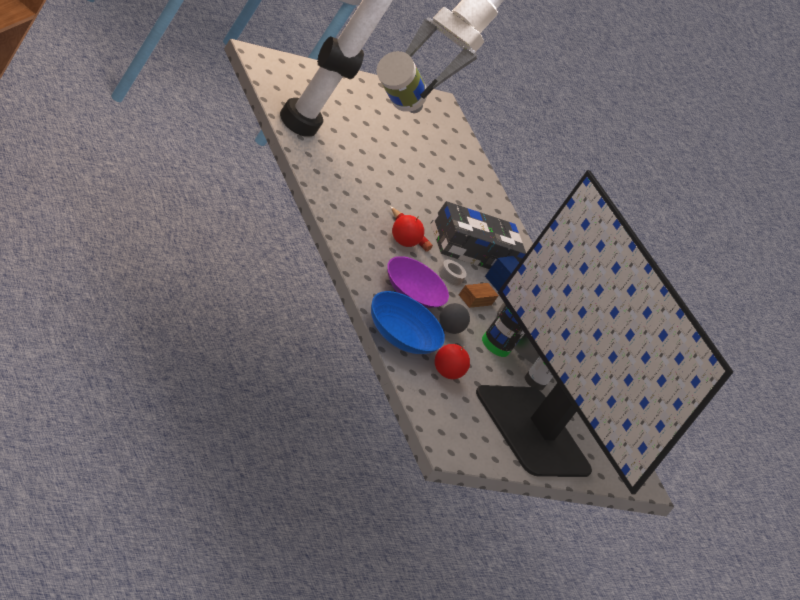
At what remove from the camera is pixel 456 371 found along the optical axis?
526.2 centimetres

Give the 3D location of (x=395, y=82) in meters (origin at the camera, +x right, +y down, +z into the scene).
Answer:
(-0.008, -0.385, 5.173)

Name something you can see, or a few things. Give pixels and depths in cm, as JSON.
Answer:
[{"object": "block", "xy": [478, 295], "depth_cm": 551.9}]

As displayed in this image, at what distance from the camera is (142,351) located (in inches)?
234.42

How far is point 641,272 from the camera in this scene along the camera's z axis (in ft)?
16.82

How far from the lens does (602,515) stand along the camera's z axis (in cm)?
640.7

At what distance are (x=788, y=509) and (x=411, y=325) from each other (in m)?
1.80

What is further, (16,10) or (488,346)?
(16,10)

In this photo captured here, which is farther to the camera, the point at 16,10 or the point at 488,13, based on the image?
the point at 16,10

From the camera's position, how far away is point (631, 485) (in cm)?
511.8

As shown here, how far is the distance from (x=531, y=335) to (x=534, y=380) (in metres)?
0.13

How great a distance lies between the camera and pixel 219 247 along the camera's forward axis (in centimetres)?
639.5

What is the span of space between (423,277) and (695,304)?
200.0 cm

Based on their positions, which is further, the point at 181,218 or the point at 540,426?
the point at 181,218

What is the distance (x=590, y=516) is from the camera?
637.8 centimetres

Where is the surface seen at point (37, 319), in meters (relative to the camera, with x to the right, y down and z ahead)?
(-0.724, 0.039, 5.846)

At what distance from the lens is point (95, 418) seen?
5.71 m

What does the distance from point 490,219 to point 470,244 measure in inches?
3.85
